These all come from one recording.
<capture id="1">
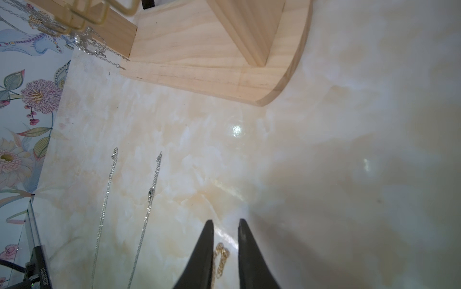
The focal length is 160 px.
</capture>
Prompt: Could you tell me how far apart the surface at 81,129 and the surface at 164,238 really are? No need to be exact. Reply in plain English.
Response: Measured point to point, the surface at 81,129 and the surface at 164,238 are 0.31 meters apart.

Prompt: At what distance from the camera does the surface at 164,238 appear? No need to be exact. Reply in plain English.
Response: The surface at 164,238 appears at a camera distance of 0.15 meters.

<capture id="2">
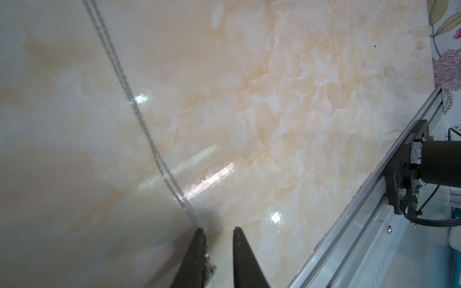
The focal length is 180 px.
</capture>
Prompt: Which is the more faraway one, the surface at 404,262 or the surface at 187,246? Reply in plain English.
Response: Comparing the surface at 404,262 with the surface at 187,246, the object at greater depth is the surface at 404,262.

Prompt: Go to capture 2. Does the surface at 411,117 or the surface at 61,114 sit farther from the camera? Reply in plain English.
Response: Comparing the surface at 61,114 and the surface at 411,117, the more distant object is the surface at 411,117.

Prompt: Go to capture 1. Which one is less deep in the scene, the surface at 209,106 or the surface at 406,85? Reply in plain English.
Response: Between the surface at 406,85 and the surface at 209,106, the nearer to the camera turns out to be the surface at 406,85.

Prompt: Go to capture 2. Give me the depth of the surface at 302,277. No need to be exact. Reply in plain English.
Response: The surface at 302,277 has a depth from the camera of 0.15 meters.

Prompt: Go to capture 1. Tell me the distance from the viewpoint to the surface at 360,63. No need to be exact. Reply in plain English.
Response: Seen from the camera, the surface at 360,63 lies at a depth of 0.09 meters.

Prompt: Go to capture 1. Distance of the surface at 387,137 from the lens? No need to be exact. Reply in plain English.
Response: Along the camera's viewing axis, the surface at 387,137 is 0.08 meters out.

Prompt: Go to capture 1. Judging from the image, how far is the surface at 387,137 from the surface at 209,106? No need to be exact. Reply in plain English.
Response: The real-world distance between the surface at 387,137 and the surface at 209,106 is approximately 0.12 meters.

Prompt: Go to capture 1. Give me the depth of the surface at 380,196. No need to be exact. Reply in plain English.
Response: Along the camera's viewing axis, the surface at 380,196 is 0.08 meters out.

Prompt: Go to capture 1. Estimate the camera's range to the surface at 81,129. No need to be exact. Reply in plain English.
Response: The camera is separated from the surface at 81,129 by 0.32 meters.

